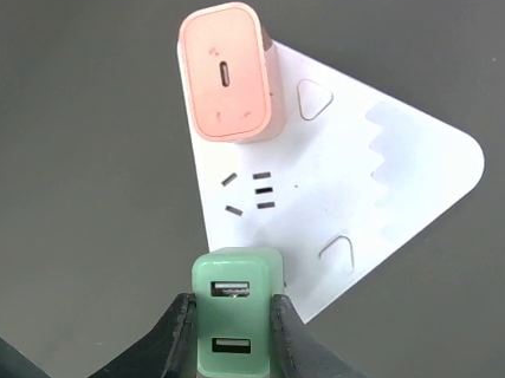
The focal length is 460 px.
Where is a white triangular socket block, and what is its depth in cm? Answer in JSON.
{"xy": [360, 170], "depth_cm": 18.4}
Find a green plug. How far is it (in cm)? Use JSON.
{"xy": [237, 281], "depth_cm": 14.4}
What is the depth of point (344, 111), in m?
0.181
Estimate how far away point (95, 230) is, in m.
0.233
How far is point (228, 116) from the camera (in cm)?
15.3
